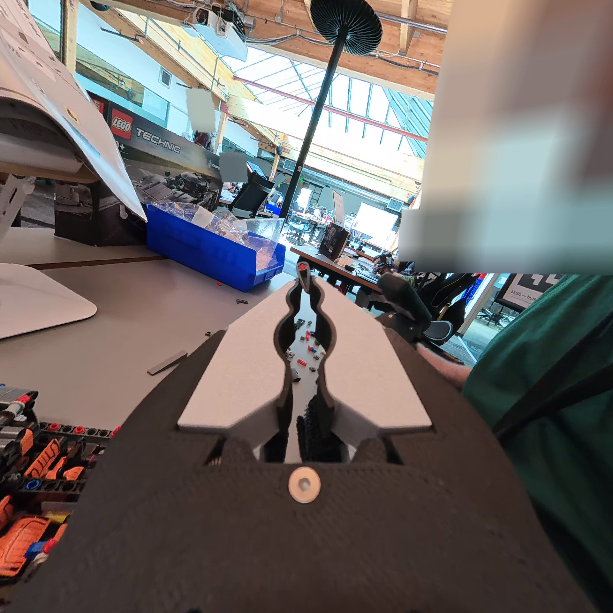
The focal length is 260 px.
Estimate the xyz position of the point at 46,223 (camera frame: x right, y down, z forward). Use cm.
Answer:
(-207.2, -66.6, 205.2)

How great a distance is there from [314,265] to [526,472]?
5.946 ft

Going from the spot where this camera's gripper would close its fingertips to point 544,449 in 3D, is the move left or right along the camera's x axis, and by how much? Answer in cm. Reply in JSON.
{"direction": "right", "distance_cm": 18.6}

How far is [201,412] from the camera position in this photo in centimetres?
6.7

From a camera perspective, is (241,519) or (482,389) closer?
(241,519)

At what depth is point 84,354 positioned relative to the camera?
0.890 feet

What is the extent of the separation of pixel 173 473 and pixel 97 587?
18 mm

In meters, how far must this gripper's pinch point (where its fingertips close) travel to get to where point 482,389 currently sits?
0.237

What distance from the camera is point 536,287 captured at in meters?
0.929

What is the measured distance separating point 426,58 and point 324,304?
15.975ft

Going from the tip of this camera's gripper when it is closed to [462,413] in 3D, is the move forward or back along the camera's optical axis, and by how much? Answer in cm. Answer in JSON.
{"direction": "back", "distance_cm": 8.5}

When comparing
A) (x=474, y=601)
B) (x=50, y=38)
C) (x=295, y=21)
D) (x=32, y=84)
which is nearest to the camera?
(x=474, y=601)

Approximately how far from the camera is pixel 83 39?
15.835 feet

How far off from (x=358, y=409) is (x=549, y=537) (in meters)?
0.235

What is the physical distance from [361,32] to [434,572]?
201.6 centimetres

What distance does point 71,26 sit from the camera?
178.55 inches

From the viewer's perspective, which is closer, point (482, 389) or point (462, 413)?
point (462, 413)

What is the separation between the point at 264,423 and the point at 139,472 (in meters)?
0.028

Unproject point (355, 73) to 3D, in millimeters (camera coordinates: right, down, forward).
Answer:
(708, -3343, 3691)

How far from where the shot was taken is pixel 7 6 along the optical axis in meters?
0.306

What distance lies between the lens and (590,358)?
0.200 meters

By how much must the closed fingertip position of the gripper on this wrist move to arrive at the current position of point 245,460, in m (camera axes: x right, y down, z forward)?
(-0.013, 0.049, -0.096)

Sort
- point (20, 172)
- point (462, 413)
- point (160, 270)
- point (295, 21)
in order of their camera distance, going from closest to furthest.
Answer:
point (462, 413) < point (20, 172) < point (160, 270) < point (295, 21)

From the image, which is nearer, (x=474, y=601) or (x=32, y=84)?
(x=474, y=601)

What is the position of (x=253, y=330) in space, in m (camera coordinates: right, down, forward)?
(-0.019, 0.009, 0.095)

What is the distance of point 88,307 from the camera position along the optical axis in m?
0.335

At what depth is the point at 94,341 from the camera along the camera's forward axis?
29.3 cm
